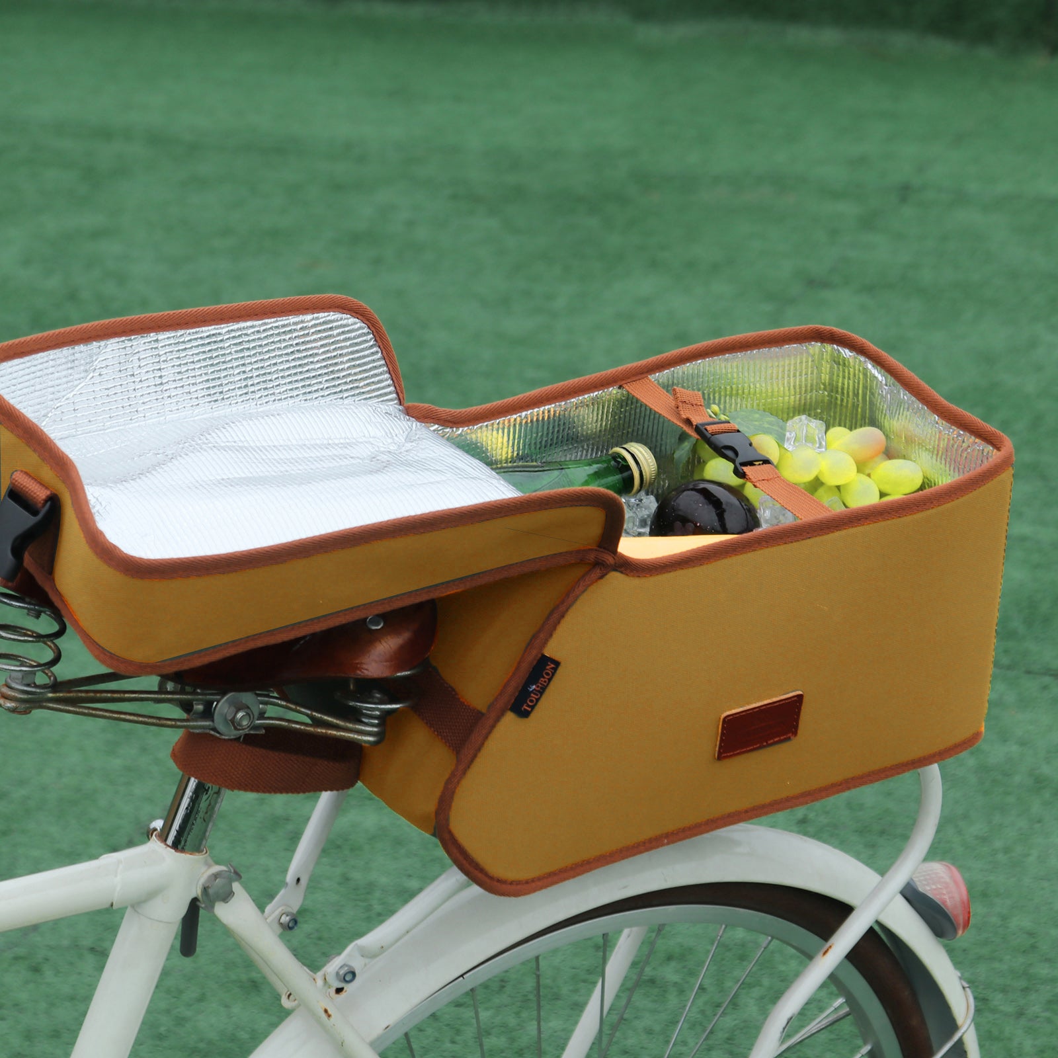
| the saddle spring at (375, 703) observed depth | 124 centimetres. |
| depth to the black plastic buckle at (731, 447) | 137 centimetres. |
| lens-to-tourbon label tag at (534, 686) distance | 122 centimetres. |
| the tourbon label tag at (534, 686)–the spot at pixel (313, 713) distance | 13 centimetres. |
| the yellow canvas pannier bag at (710, 629) depth from viewpoint | 124 centimetres. |
| camera depth of the spot at pixel (706, 735) | 127 centimetres. |
| camera-to-green glass bottle at (587, 473) distance | 142 centimetres. |
